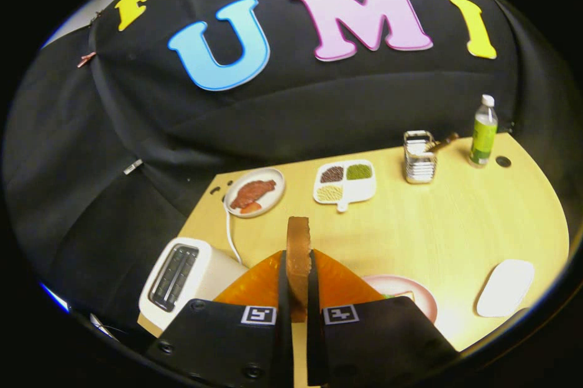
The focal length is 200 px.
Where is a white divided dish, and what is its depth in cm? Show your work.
Pixel: (357, 188)
Edges: (314, 185), (375, 185)
Size in pixels = 375 - 314 = 61 px
True size ≈ 16.0 cm
Depth = focal length * true size / size in pixels = 200 * 16.0 / 61 = 52.5 cm
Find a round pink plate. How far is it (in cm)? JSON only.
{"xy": [390, 284], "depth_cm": 26.3}
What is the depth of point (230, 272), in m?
0.279
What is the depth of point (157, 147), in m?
0.718
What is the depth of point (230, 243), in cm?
45.4
